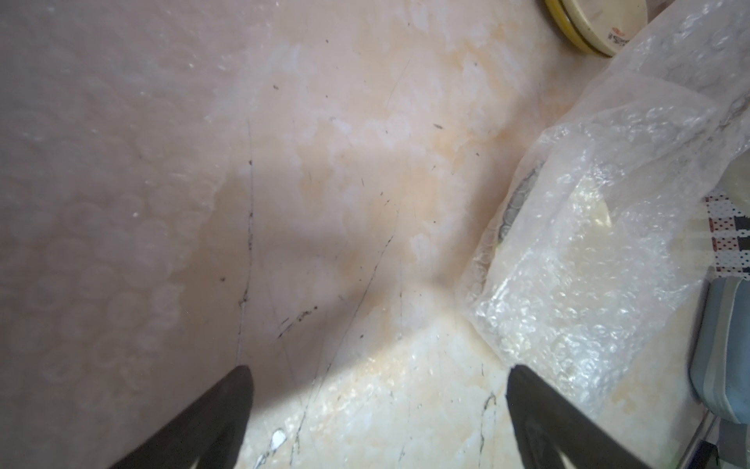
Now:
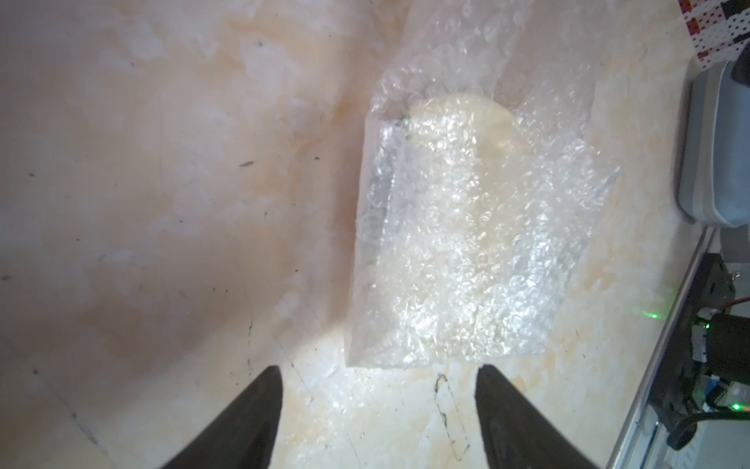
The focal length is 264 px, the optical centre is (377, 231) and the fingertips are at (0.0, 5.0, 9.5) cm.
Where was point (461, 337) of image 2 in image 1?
[542, 355]
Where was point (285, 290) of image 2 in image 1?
[421, 230]
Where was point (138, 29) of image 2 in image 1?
[420, 9]
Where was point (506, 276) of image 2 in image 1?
[591, 322]
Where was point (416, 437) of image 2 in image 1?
[456, 443]
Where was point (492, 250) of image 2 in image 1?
[584, 294]
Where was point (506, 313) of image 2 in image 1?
[582, 355]
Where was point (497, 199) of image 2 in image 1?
[597, 256]
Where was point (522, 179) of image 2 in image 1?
[622, 251]
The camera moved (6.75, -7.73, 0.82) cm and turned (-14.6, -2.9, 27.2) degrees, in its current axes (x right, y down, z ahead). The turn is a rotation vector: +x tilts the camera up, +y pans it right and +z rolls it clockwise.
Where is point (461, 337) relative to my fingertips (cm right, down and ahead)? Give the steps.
In image 1: (542, 355)
Lens distortion: small
Corrected for the turn = (542, 355) rotated by (14.6, 2.9, -27.2) degrees = (576, 197)
Parallax in y = 197 - 337 = -140 px
Pixels from centre = 197 - 231 = -34 px
Depth = (focal length * move down - pixels from centre * move ahead) / parallax = (264 * (-7.73) - (-34) * 0.82) / (-140) = (-2040.72 - (-27.88)) / (-140) = -2012.84 / (-140) = 14.4 cm
Right of the camera: about 4.6 cm
Down from the camera: about 5.4 cm
Offset = (right, down, depth) - fingertips = (4.6, 5.4, 14.4) - (0.0, 5.0, 9.5) = (4.6, 0.4, 4.9) cm
Would closing now pinch that exact spot? no
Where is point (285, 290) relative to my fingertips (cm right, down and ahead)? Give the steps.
In image 1: (421, 230)
Lens distortion: small
Corrected for the turn = (421, 230) rotated by (14.6, 2.9, -27.2) degrees = (415, 139)
Parallax in y = 139 - 290 = -151 px
Pixels from centre = 139 - 231 = -92 px
Depth = (focal length * move down - pixels from centre * move ahead) / parallax = (264 * (-7.73) - (-92) * 0.82) / (-151) = (-2040.72 - (-75.44)) / (-151) = -1965.28 / (-151) = 13.0 cm
Right of the camera: about -4.6 cm
Down from the camera: about 2.7 cm
Offset = (right, down, depth) - fingertips = (-4.6, 2.7, 13.0) - (0.0, 5.0, 9.5) = (-4.6, -2.3, 3.5) cm
Would closing now pinch that exact spot? no
